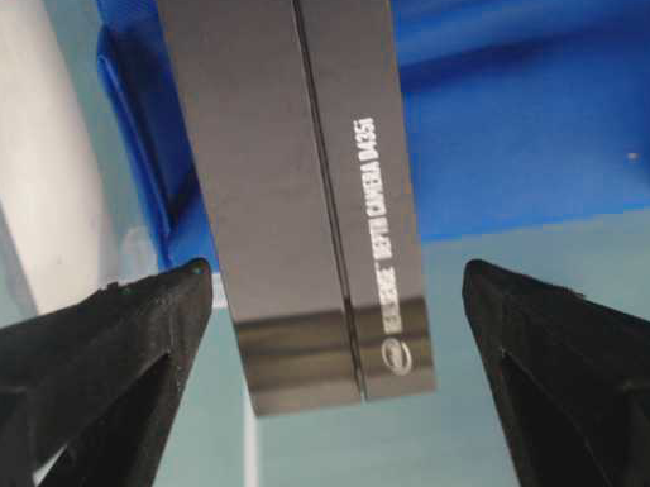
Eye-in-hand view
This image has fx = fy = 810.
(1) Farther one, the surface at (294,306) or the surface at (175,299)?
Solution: The surface at (294,306) is more distant.
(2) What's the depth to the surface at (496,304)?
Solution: About 144 mm from the camera.
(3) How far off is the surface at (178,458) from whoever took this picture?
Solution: I'd say 387 mm.
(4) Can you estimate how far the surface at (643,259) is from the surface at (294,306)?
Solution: Somewhere around 144 mm.
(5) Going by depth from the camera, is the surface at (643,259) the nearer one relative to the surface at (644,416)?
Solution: no
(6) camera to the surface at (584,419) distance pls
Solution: It's 104 mm away.
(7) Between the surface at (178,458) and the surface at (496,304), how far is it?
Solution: About 279 mm, straight-line.
